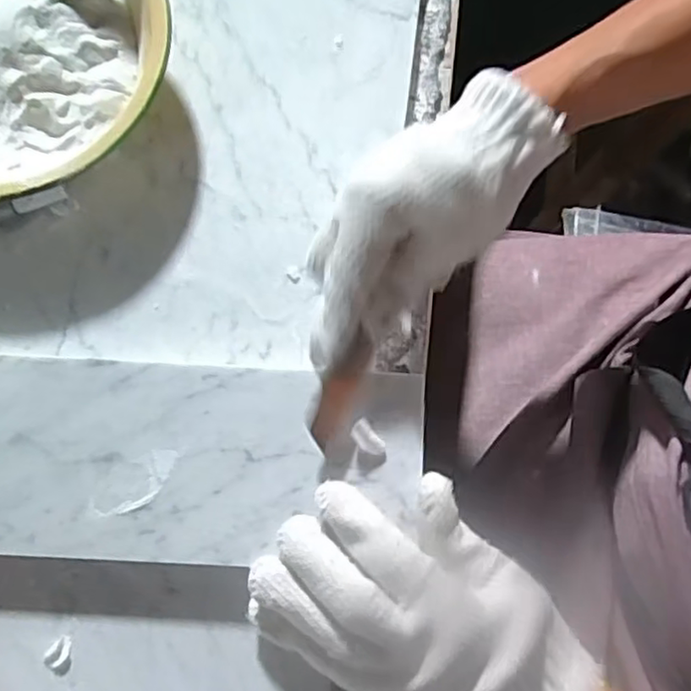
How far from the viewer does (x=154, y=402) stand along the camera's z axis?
1.093 ft

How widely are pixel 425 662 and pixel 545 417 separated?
19.3 centimetres

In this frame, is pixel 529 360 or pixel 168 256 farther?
pixel 529 360

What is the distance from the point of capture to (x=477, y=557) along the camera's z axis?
0.32 metres

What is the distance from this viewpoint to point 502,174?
11.84 inches

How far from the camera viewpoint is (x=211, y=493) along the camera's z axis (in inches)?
12.75

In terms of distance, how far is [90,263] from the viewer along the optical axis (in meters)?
0.38

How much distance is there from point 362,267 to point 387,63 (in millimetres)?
168

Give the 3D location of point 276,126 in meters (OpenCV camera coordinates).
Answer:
(-0.043, -0.132, 0.397)

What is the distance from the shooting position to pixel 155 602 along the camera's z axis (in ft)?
1.08

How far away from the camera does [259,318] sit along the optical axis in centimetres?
36.7

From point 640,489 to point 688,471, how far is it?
0.03 m

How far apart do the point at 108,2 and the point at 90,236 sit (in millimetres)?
140

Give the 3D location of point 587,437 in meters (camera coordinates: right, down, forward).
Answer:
(0.153, 0.059, 0.419)

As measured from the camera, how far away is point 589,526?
411 mm

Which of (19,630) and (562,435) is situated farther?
(562,435)

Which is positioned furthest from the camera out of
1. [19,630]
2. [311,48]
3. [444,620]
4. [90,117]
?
[311,48]

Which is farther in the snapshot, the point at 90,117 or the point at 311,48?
the point at 311,48

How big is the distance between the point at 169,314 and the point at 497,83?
206 millimetres

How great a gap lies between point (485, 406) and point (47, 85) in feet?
1.12

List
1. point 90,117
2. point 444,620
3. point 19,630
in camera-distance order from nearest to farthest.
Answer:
point 444,620, point 19,630, point 90,117

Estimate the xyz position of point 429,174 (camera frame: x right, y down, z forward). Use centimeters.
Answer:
(3.7, -7.6, 29.7)

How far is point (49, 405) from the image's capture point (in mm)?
332
